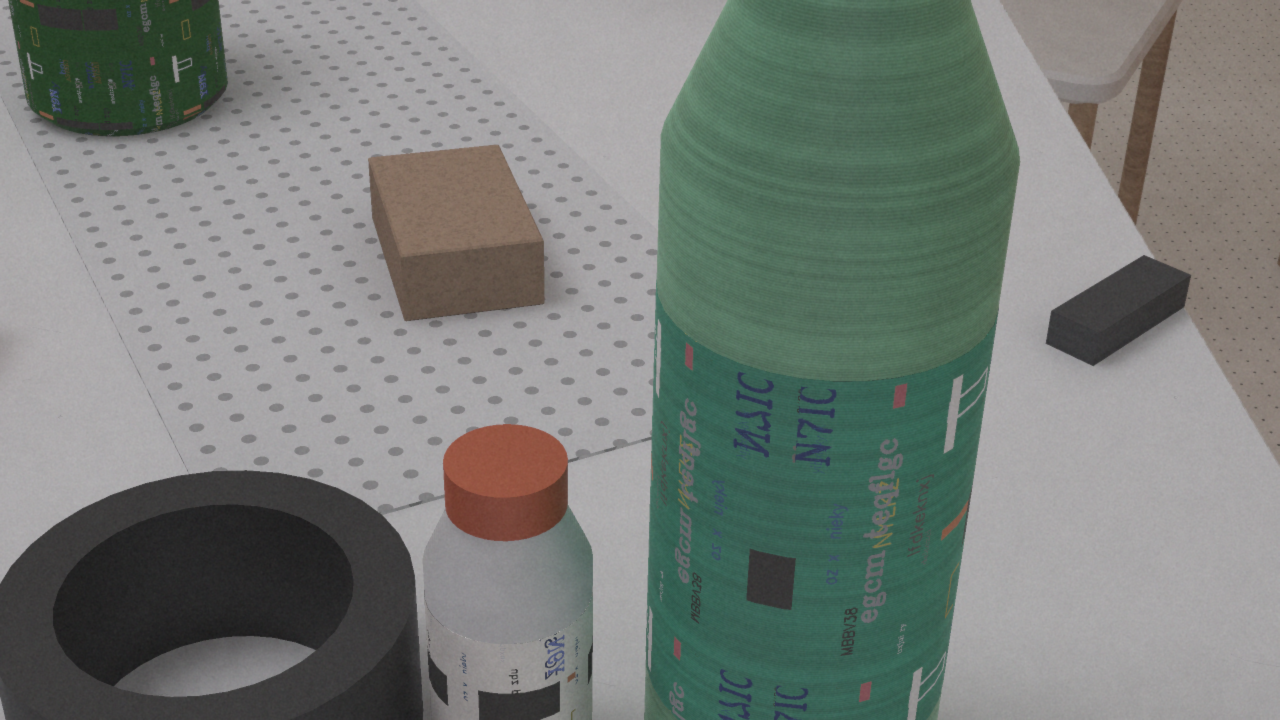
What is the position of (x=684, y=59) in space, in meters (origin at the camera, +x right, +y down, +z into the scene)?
(0.022, -0.147, 0.881)

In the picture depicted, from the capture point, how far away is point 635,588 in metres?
0.546

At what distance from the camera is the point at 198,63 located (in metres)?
0.794

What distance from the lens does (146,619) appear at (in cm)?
50.8

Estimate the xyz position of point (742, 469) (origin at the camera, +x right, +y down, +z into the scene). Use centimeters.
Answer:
(2.2, 2.4, 39.0)

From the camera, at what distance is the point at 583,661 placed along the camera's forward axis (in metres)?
0.457

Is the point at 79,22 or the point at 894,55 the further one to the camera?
the point at 79,22

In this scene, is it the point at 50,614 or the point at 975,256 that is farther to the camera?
the point at 50,614

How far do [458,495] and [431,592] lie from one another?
0.031m

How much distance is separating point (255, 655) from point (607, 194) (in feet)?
0.987

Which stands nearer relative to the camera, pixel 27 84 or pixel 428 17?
pixel 27 84

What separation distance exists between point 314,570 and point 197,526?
0.035 metres

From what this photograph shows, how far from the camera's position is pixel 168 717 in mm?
429

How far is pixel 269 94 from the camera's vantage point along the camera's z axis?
2.738 ft

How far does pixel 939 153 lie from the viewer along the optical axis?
354mm

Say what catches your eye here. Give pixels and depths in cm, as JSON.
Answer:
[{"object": "box", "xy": [456, 232], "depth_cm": 66.9}]

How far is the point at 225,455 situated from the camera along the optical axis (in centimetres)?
59.7

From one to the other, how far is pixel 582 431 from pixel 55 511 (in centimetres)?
17.2
